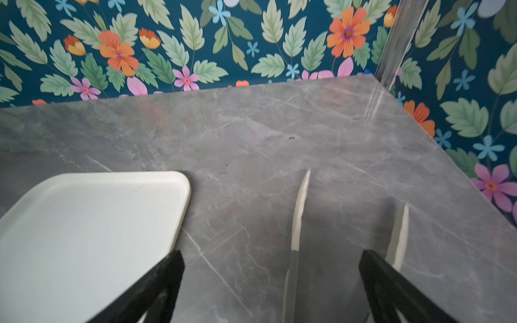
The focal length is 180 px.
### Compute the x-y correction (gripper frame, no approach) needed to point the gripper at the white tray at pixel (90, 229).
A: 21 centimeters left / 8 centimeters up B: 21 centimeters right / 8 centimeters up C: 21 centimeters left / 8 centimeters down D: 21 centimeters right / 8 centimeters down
C

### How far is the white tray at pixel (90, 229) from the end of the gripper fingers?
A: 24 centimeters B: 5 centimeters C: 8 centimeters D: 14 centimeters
A

